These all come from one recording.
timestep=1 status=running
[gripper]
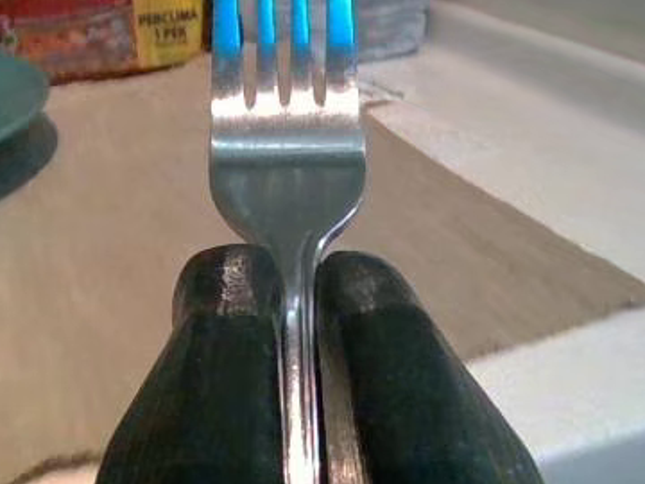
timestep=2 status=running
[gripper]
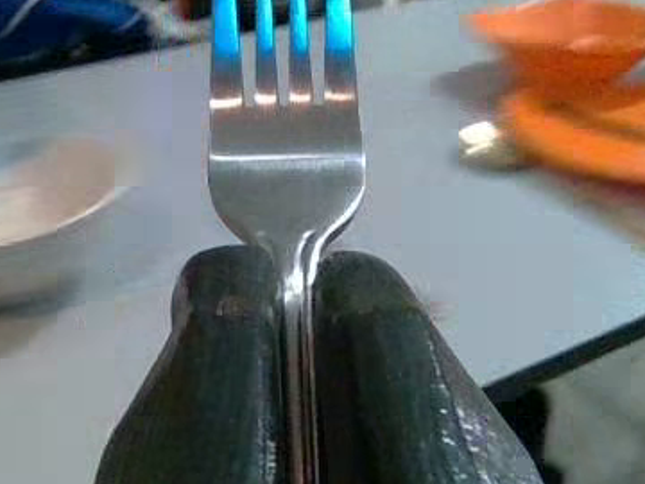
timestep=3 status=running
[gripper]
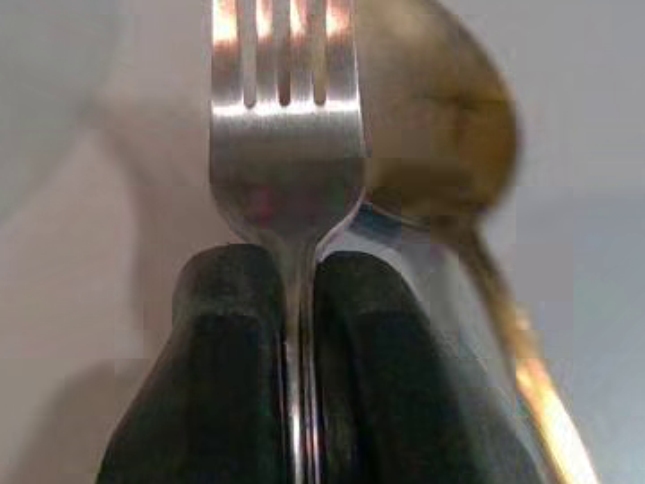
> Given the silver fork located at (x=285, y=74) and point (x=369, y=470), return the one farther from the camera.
the silver fork located at (x=285, y=74)
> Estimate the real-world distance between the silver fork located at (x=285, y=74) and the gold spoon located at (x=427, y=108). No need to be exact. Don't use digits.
three centimetres
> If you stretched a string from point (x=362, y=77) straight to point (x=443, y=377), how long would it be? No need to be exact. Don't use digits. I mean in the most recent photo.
eight centimetres
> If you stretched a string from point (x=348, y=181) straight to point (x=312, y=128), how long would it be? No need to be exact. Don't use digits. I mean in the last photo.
one centimetre
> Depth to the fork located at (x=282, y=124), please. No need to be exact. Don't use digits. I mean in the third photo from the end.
thirteen centimetres
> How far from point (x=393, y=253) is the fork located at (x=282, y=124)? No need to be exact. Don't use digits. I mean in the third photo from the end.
seventeen centimetres
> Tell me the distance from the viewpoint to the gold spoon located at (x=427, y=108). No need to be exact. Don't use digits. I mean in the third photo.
fourteen centimetres
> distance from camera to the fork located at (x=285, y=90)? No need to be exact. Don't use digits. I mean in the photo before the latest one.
thirteen centimetres
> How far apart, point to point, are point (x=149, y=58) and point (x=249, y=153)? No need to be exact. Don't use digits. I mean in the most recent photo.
five centimetres
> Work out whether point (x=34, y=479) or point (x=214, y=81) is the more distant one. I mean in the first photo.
point (x=34, y=479)
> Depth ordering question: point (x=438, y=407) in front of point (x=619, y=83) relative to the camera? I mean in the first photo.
yes
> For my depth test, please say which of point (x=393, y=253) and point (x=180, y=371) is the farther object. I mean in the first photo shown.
point (x=393, y=253)
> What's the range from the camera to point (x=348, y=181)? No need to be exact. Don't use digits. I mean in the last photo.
eleven centimetres
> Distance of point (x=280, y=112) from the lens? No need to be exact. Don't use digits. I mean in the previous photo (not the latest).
thirteen centimetres
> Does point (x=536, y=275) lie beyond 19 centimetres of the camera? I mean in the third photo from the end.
yes
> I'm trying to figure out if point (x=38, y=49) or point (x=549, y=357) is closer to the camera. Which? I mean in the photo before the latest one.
point (x=549, y=357)
